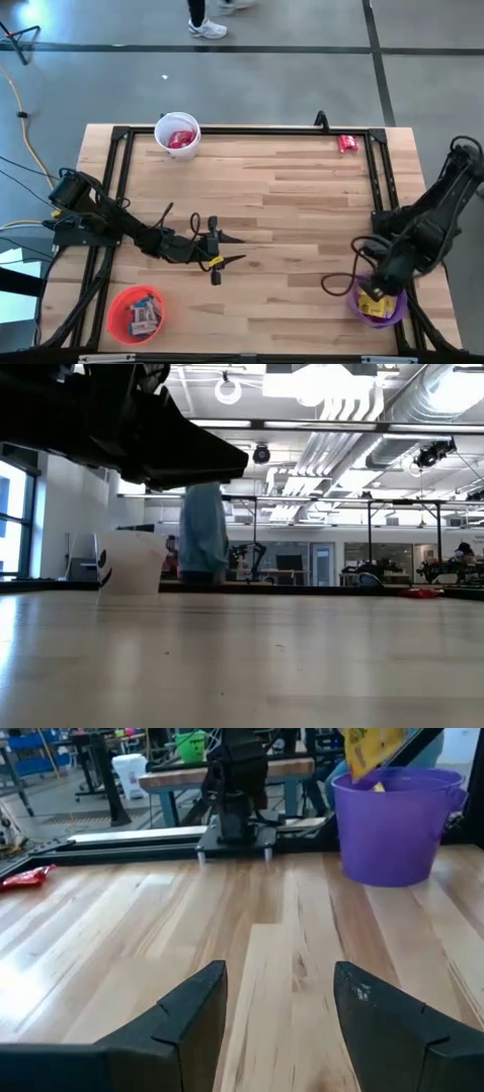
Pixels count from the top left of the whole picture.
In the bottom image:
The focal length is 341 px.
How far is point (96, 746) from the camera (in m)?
4.110
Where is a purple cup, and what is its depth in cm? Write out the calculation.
Position in the image: (397, 822)
Opposite edges: (338, 827), (445, 827)
Apparent span = 445 − 338 = 107 px
Real span ≈ 11.7 cm
Depth = focal length × real span ÷ apparent span = 341 × 11.7 ÷ 107 = 37.3 cm
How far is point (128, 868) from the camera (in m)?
0.554
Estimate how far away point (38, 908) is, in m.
0.460
